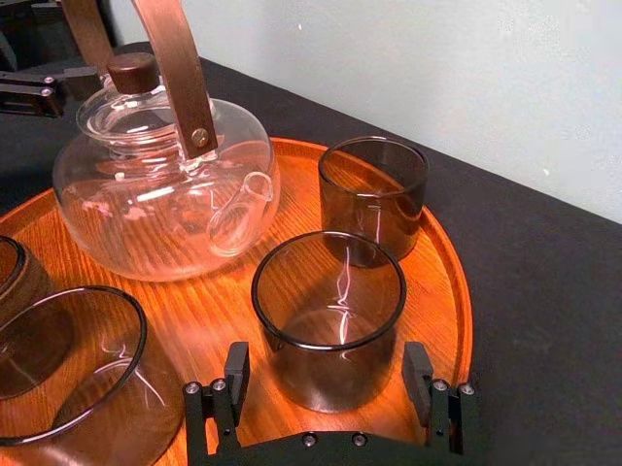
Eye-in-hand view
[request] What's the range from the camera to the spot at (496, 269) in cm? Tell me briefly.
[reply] Estimated at 25.0 cm.
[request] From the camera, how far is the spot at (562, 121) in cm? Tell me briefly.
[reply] That's 28.2 cm.
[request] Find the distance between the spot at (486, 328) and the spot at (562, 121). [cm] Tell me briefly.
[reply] I get 17.6 cm.
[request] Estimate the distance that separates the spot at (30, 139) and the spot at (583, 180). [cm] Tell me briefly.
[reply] Around 56.3 cm.
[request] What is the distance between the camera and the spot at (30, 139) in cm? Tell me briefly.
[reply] Roughly 44.2 cm from the viewpoint.
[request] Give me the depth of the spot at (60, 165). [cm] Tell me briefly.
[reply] About 23.3 cm from the camera.
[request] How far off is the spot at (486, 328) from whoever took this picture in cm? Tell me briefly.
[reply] Looks like 21.7 cm.
